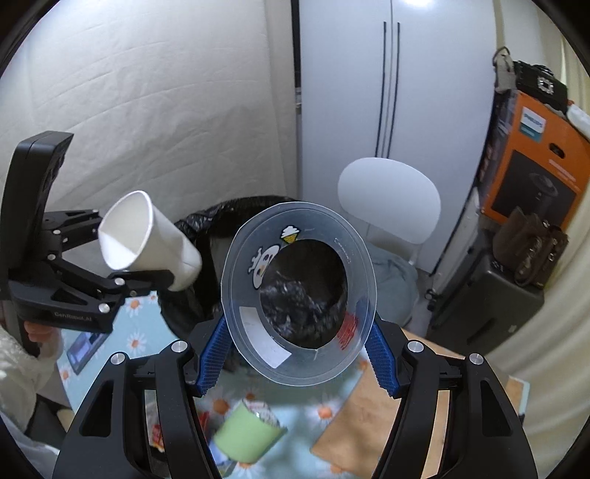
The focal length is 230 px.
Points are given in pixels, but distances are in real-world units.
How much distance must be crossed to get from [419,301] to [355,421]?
1159 mm

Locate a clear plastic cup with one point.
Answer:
[299, 295]

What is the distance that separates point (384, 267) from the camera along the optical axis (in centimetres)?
81.1

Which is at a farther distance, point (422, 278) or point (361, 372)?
point (422, 278)

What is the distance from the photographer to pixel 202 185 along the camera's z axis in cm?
66.6

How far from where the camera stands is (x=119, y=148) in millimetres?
394

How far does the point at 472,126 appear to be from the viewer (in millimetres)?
669

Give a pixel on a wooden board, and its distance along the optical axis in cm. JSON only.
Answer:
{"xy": [369, 416], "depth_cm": 24.3}

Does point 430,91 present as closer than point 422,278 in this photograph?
Yes

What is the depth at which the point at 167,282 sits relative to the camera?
0.507ft

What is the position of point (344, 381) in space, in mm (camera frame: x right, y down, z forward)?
(78, 212, 303)

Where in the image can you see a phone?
(85,350)

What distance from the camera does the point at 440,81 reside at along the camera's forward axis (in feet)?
2.082

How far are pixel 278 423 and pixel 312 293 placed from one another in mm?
229

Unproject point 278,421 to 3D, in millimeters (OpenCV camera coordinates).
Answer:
(-23, 259, 260)

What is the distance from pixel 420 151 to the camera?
0.911 m

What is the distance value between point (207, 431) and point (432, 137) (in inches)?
49.38

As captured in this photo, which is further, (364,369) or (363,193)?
(363,193)

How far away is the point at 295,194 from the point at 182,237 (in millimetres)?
1282

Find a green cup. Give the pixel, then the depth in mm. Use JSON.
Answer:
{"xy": [247, 431], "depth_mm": 209}

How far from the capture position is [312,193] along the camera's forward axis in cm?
148.9
